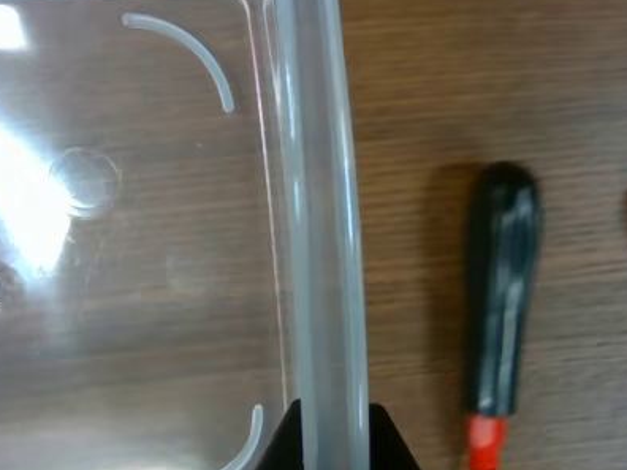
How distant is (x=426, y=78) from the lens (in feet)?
0.50

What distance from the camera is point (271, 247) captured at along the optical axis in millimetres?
160

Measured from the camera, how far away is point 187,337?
0.16m

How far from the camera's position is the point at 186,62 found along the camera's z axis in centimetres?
15.0

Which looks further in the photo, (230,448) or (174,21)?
(230,448)

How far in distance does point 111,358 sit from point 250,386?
4.4cm

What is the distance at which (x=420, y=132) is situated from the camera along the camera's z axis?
6.14 inches

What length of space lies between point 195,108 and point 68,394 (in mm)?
98

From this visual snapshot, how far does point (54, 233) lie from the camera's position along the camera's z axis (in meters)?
0.16

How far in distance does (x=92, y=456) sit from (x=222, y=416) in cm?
4.3

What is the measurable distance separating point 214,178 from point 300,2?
5.7cm

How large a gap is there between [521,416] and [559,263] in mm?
55

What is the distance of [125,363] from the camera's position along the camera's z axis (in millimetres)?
163

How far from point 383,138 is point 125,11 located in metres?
0.08

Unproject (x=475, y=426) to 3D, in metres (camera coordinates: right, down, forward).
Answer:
(0.051, 0.060, 0.158)

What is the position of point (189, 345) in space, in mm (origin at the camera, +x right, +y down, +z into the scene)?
(-39, 35, 164)

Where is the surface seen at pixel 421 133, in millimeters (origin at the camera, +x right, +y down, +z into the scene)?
(33, -31, 156)

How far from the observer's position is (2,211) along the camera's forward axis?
0.15m

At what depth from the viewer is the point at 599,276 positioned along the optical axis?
0.17 m

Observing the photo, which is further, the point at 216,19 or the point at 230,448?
the point at 230,448
